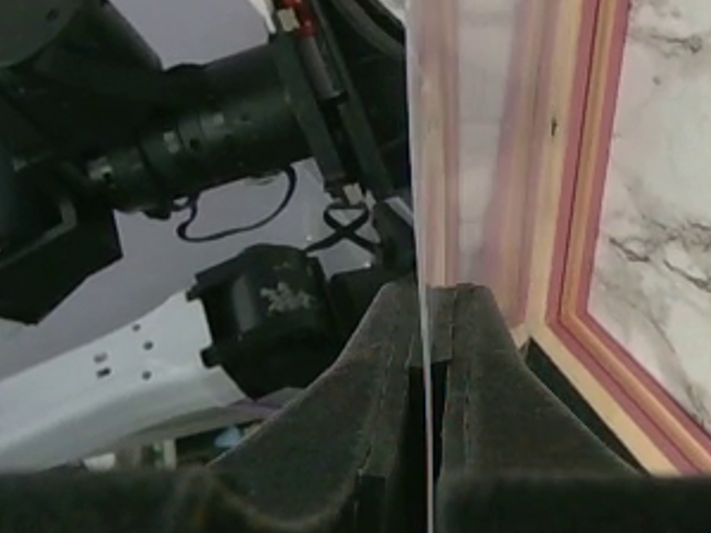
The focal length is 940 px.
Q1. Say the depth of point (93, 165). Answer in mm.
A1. 421 mm

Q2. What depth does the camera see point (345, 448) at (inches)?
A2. 3.3 in

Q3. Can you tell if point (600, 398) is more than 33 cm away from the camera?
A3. Yes

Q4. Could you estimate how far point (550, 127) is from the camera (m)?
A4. 0.432 m

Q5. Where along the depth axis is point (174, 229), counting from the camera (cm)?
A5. 87.6 cm

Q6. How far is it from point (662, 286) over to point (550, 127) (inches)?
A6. 3.7 in

